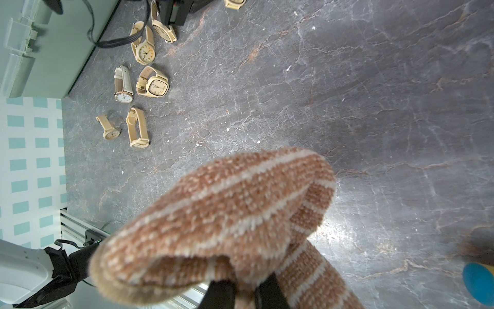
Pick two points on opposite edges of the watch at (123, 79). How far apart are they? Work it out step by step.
Actual size ~ 7.2 cm
Edge pixels: (123, 102), (124, 66)
Apparent size = sqrt((124 - 123)**2 + (102 - 66)**2) = 36 px
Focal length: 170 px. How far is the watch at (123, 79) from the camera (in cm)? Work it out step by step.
Distance = focal length * actual size / apparent size = 170 * 7.2 / 36 = 34.0 cm
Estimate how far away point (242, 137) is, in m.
0.254
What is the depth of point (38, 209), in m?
0.557
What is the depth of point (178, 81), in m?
0.309
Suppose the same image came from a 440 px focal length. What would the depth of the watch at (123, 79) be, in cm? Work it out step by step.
Distance = focal length * actual size / apparent size = 440 * 7.2 / 36 = 88.0 cm
